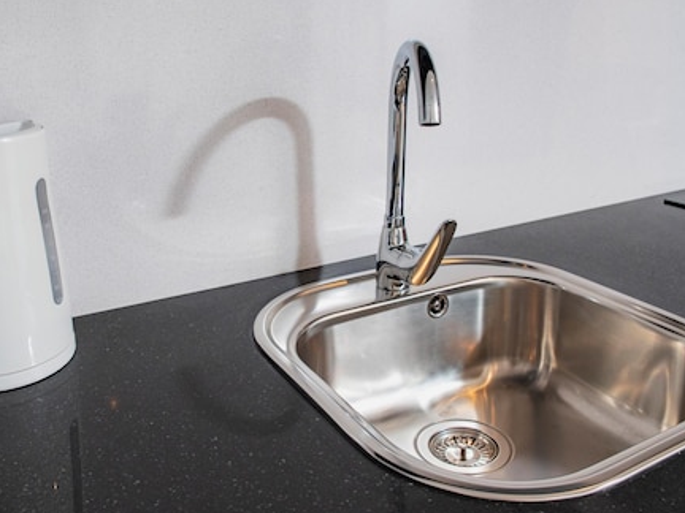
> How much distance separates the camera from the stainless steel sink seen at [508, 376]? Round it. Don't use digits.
one hundred nine centimetres
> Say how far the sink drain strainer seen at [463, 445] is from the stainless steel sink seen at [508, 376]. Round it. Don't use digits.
thirteen centimetres
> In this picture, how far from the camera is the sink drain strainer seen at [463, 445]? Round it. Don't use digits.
one hundred centimetres
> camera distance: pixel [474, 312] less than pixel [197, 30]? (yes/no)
no
